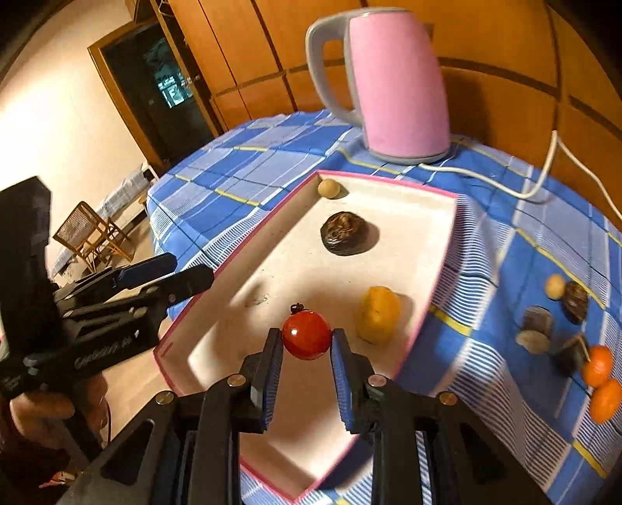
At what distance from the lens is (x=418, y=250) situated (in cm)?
21.4

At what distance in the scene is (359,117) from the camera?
1.008 feet

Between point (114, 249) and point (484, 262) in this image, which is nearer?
point (484, 262)

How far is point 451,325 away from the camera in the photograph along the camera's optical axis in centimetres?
16.3

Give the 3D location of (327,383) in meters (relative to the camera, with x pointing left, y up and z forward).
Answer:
(-0.016, -0.084, 0.165)

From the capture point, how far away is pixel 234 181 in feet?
1.478

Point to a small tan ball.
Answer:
(329, 187)

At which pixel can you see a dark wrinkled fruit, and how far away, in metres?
[344,233], 0.223 metres

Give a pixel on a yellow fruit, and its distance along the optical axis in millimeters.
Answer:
[378,314], 161 millimeters

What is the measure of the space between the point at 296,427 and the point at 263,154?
1.721 ft

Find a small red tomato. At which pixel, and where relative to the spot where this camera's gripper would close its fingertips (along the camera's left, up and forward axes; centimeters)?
(306, 334), offset (0.1, 0.7, -1.9)

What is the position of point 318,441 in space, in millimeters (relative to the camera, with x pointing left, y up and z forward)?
(-9, -121, 138)

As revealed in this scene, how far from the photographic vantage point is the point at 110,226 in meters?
1.526

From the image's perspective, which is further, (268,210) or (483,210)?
(268,210)

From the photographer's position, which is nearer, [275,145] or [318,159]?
[318,159]

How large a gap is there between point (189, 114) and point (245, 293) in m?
4.183

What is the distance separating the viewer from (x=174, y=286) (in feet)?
0.431

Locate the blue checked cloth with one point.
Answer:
(505, 373)

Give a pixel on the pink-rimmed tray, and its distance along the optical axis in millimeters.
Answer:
(414,259), 210 millimeters

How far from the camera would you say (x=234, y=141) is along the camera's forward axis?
0.660m

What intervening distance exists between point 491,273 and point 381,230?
12.4 centimetres

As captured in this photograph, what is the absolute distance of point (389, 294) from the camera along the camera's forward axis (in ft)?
0.550

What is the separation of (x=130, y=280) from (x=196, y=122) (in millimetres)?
4156
